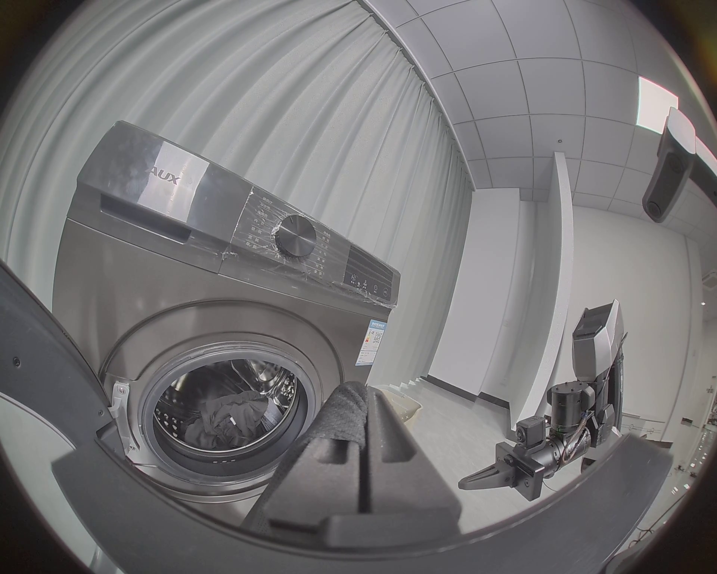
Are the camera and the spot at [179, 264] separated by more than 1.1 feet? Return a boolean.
false
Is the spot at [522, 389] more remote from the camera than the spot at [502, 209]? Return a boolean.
false
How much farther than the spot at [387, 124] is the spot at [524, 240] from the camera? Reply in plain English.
Estimated 3.3 feet.
